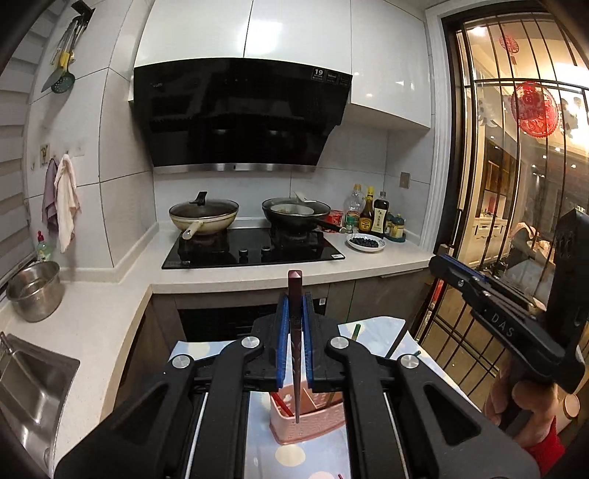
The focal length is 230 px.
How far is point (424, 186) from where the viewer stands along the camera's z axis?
1.097m

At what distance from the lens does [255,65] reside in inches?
26.17

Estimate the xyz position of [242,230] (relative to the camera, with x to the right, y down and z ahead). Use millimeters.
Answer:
(-291, -52, 1220)

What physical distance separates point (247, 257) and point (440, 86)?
4.313 ft

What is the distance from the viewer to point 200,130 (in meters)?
0.910

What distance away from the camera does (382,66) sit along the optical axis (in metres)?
0.789

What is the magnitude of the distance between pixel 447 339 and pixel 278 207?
121.4 cm

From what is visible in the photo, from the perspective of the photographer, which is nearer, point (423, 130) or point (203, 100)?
point (203, 100)

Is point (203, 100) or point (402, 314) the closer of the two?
point (203, 100)

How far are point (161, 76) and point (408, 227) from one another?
1.475 m

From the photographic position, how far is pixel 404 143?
121.6 cm

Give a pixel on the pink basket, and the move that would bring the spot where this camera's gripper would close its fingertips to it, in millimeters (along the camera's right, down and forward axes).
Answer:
[309,416], offset (22, 229, 131)

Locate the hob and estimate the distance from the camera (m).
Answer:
(254, 249), 0.994 m

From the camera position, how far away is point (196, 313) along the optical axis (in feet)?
2.511

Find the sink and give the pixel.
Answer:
[33, 383]

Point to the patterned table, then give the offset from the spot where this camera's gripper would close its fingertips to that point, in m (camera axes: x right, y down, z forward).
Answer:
(376, 328), offset (0.252, 0.242, 0.506)

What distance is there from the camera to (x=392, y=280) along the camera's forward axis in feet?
3.220

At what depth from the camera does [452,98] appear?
79.2 centimetres

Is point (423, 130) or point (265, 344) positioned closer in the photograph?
point (265, 344)

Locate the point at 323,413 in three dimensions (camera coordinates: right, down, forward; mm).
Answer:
(43, 265, 270)

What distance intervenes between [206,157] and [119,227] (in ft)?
1.843
